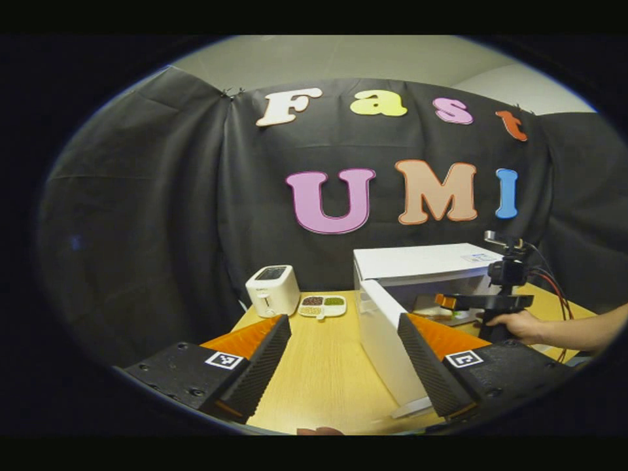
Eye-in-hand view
quick q: the spot at <226, 274> farther from cam than the spot at <373, 387>? (Y/N) Y.
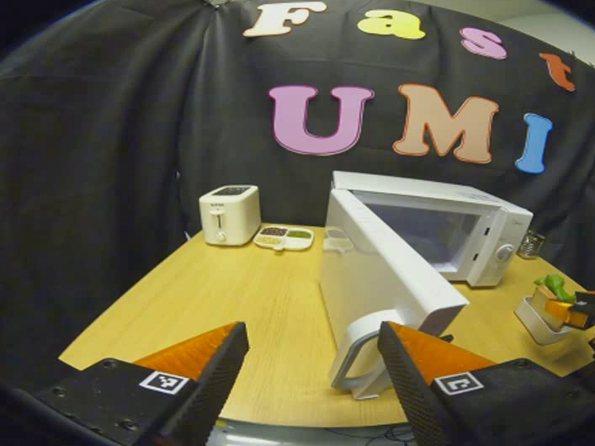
quick q: the spot at <187, 389> farther from cam than the spot at <516, 127>? (Y/N) N.
